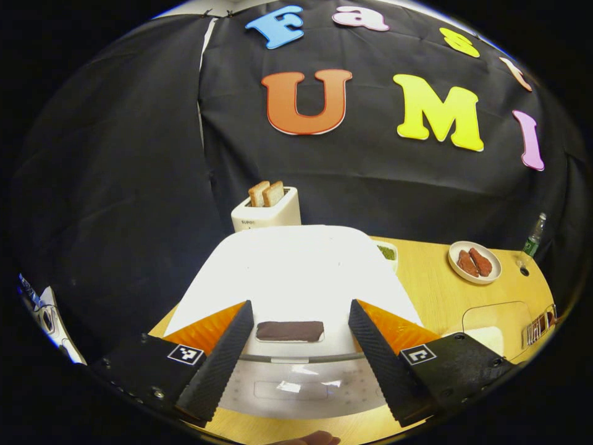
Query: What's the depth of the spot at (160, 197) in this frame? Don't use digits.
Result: Twenty-three inches
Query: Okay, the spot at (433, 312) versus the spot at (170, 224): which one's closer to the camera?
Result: The spot at (433, 312)
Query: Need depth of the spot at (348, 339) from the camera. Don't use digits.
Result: Five inches
